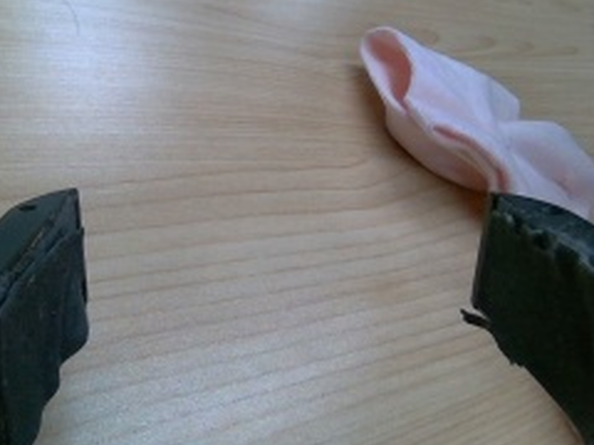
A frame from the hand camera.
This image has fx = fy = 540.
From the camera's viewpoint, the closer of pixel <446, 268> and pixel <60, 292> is pixel <60, 292>.
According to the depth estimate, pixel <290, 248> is 6 in from the camera.
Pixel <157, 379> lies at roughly 5 in from the camera.
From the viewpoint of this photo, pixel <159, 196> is 6 in away.
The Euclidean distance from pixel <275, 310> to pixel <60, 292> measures 3 in.
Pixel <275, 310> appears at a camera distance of 6 in.
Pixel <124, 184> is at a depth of 6 in.
